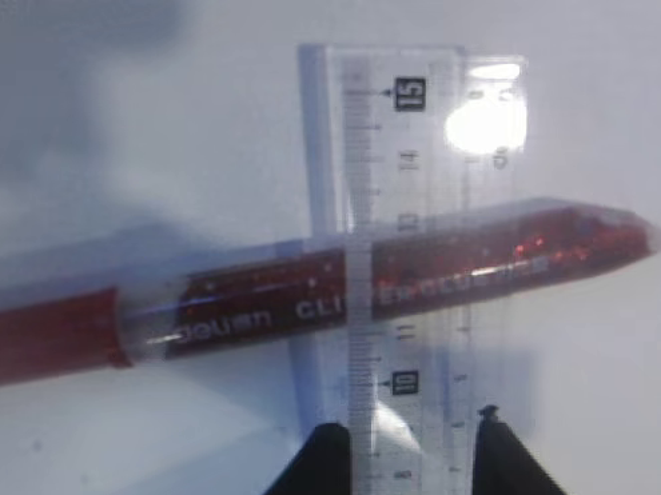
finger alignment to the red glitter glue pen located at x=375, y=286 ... Left: 1 centimeter, then up: 3 centimeters.
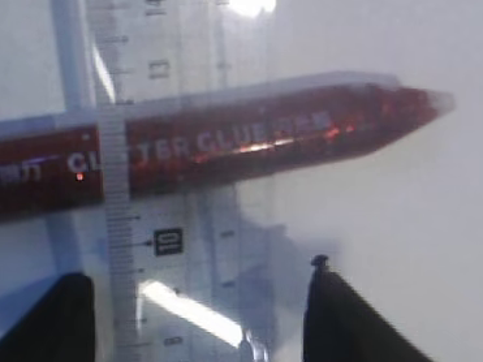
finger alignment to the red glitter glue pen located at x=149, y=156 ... Left: 1 centimeter, then up: 3 centimeters.
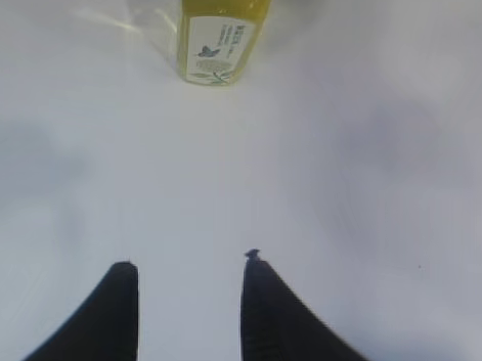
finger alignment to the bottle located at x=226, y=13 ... Right: 3 centimeters, then up: 5 centimeters.
